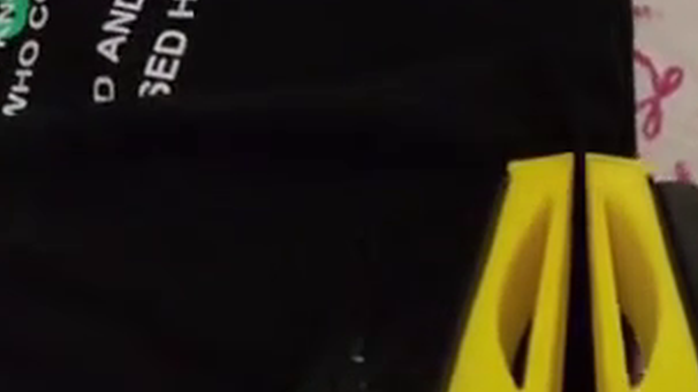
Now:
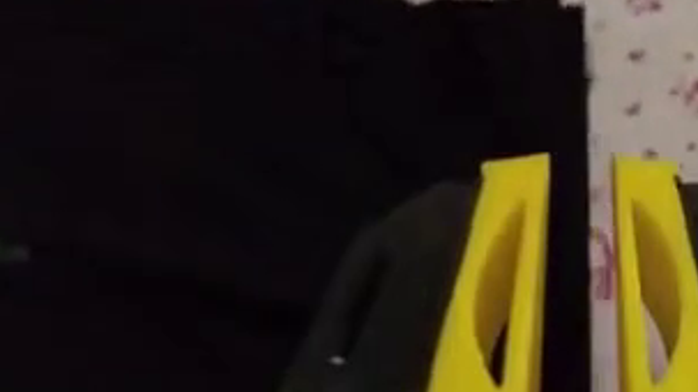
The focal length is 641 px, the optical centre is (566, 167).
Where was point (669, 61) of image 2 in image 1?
out of view
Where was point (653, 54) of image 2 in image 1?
out of view
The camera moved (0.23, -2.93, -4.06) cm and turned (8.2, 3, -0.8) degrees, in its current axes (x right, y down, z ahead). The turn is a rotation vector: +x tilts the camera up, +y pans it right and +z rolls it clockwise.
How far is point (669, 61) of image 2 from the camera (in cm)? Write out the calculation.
In image 1: out of view, so can't triangulate
Estimated depth ≈ 27.6 cm
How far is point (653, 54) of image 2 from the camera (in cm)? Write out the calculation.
In image 1: out of view, so can't triangulate
Estimated depth ≈ 27.7 cm
